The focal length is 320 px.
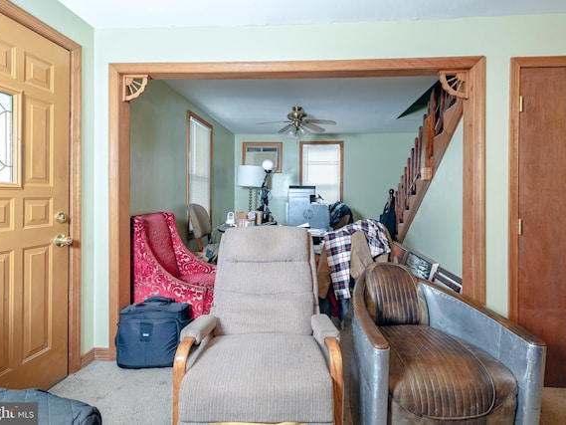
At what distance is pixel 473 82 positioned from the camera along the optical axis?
207 cm

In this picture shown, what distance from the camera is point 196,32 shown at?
87.1 inches

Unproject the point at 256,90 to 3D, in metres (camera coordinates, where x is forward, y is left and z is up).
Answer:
(3.48, 0.29, 1.32)

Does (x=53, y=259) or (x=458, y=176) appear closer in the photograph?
(x=53, y=259)

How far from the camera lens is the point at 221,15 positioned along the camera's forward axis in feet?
6.81

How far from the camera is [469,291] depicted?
2.12 meters

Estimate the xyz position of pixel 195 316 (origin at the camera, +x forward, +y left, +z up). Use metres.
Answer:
(2.35, 0.64, -0.76)

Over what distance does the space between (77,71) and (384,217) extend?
374 centimetres

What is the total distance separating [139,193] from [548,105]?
3.05 metres

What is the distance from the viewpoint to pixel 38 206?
1.86 meters

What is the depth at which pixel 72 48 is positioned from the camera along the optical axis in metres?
2.07

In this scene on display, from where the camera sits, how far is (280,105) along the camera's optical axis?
13.3ft

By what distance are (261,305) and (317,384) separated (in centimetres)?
64

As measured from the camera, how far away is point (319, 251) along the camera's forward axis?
9.71 ft

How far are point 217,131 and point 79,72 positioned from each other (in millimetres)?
2936

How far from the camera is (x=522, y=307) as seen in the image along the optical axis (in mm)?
2033

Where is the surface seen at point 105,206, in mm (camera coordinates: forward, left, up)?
(2260, 1236, 41)

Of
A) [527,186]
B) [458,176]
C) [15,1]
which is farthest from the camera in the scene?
[458,176]

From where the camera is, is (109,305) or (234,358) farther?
(109,305)

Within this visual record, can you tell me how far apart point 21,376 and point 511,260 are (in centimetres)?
296

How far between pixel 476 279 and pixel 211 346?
1698 millimetres

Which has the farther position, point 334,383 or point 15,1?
point 15,1

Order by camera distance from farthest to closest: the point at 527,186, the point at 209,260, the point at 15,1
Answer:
the point at 209,260 > the point at 527,186 > the point at 15,1
